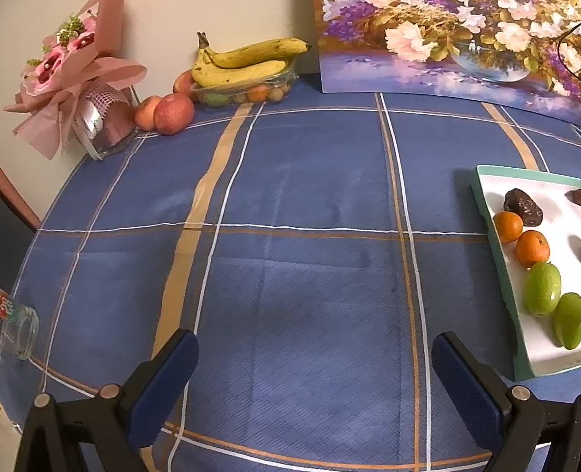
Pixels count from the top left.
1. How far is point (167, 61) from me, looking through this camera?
Approximately 45.9 cm.
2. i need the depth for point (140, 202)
Approximately 35.4 cm.
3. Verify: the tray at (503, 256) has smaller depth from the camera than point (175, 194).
Yes.
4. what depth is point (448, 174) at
Approximately 28.9 cm.
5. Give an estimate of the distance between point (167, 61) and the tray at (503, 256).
Approximately 64.1 cm.
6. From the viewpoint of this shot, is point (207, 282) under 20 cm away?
No.
